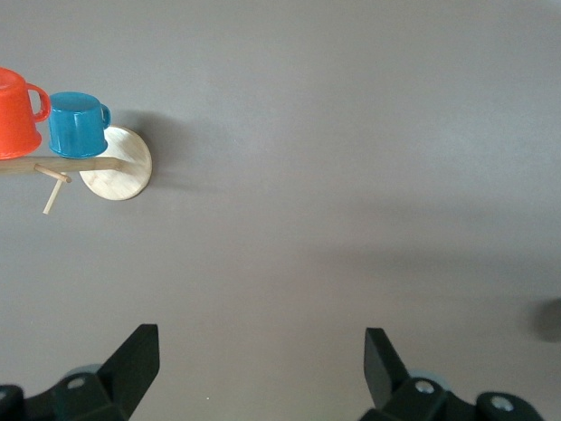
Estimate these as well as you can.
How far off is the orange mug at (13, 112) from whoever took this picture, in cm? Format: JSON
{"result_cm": 34.0}
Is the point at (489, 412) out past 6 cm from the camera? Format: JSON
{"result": true}
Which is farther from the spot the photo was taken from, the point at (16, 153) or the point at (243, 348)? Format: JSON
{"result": "point at (243, 348)"}
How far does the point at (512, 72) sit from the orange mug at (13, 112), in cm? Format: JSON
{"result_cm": 69.3}
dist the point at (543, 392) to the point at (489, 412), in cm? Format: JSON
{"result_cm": 76.4}
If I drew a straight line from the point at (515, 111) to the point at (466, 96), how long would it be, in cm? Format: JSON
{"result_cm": 8.6}
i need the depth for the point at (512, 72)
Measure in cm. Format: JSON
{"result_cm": 57.0}
